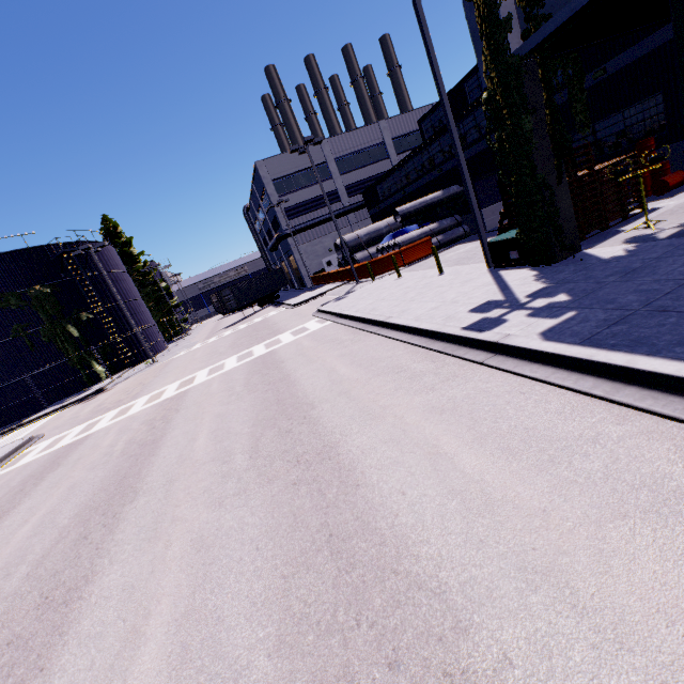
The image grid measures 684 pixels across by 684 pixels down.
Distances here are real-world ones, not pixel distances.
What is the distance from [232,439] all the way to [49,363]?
1176 inches

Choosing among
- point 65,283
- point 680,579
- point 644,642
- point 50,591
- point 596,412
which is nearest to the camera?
point 644,642

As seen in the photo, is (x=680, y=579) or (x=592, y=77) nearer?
(x=680, y=579)

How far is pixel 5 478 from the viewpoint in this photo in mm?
11789

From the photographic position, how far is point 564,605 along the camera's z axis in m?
2.35

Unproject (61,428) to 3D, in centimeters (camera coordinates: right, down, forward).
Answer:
(-1396, 428, 1702)

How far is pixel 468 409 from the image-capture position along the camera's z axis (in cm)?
496

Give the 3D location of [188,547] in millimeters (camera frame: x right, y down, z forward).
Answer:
(-2011, 2698, 4484)

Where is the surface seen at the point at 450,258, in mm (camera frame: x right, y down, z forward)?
(6086, -4707, 19188)

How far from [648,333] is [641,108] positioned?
15.6 m

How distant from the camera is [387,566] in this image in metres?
3.13

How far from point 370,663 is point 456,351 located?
5359mm

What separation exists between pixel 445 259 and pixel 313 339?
10360mm

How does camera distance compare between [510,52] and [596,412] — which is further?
[510,52]

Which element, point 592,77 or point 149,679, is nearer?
point 149,679

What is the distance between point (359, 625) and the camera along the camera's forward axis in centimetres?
274

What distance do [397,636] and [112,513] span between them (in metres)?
5.94

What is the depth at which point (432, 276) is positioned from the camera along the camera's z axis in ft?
49.4

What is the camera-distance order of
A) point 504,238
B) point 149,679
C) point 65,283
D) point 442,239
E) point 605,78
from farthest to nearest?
point 65,283 → point 442,239 → point 605,78 → point 504,238 → point 149,679

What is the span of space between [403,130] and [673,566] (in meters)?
49.5

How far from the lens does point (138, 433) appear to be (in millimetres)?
10617

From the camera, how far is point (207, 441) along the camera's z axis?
25.3 ft

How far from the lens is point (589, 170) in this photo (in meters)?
10.9
